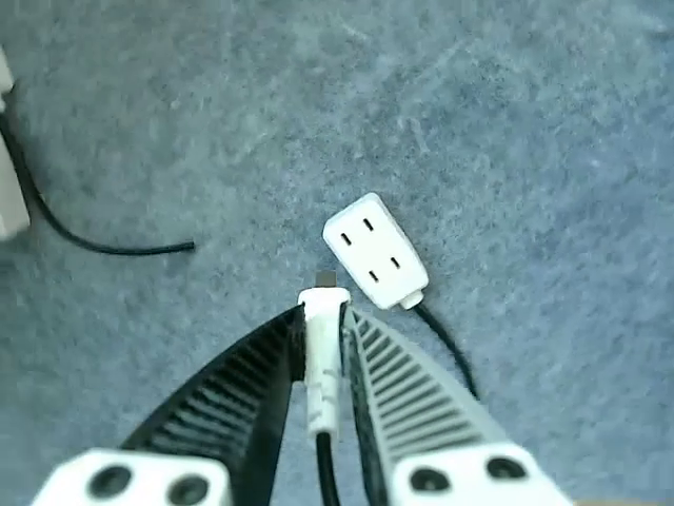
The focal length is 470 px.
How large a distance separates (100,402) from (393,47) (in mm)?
246

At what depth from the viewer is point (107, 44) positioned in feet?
0.745

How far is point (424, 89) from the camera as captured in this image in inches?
8.46

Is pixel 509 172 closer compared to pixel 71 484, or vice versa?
pixel 71 484

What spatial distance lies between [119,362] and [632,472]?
0.282 meters

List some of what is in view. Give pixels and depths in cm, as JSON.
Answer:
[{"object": "twin outlet", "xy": [375, 253], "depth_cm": 21.6}, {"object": "held plug", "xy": [322, 357], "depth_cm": 13.3}]

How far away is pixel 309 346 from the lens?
0.439 feet

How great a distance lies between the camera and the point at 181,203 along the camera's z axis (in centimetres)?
24.1

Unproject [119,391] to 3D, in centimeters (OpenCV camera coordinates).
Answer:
(-12.3, 7.9, 27.1)

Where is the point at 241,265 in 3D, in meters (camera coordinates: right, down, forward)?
(-0.049, 0.006, 0.245)

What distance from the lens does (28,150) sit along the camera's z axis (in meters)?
0.243

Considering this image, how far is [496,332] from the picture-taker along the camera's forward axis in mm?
238

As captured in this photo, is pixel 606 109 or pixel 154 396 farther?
pixel 154 396

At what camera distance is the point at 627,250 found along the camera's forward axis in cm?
22.2

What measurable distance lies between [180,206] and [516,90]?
168 mm

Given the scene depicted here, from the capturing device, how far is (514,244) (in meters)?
0.227

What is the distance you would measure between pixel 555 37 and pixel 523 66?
1.7 cm

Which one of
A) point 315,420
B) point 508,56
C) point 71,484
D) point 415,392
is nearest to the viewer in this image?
point 71,484
